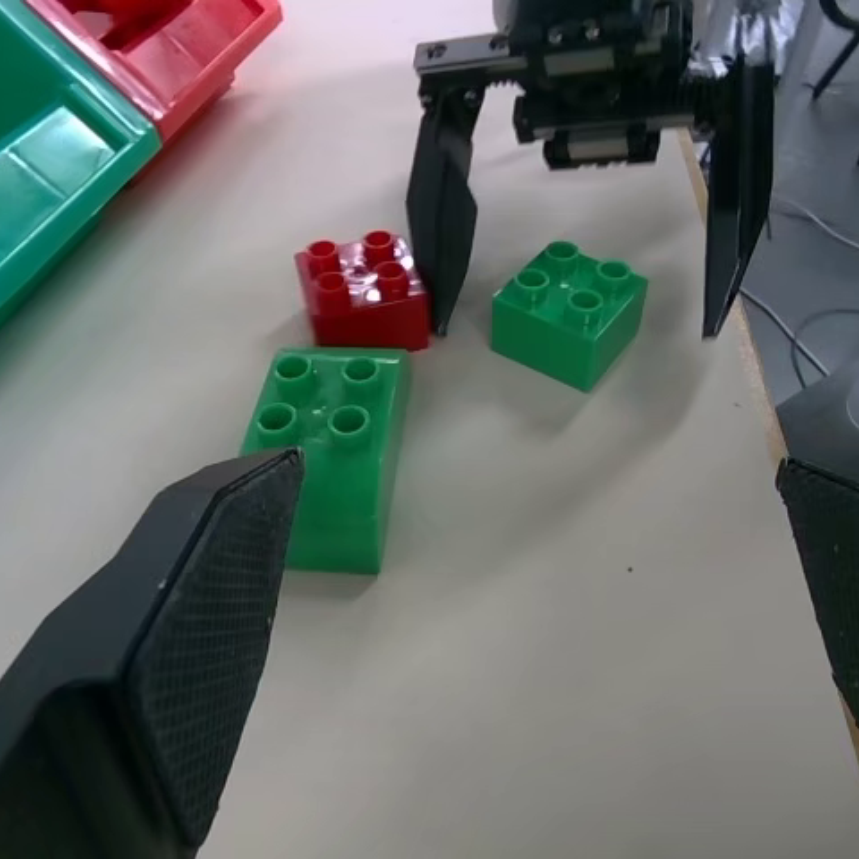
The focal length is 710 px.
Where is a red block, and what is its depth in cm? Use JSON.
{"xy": [367, 296], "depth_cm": 19.4}
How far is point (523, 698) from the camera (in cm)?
13.3
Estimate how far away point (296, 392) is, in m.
0.161
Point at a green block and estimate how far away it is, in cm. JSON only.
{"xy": [566, 317], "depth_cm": 18.4}
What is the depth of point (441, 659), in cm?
14.0
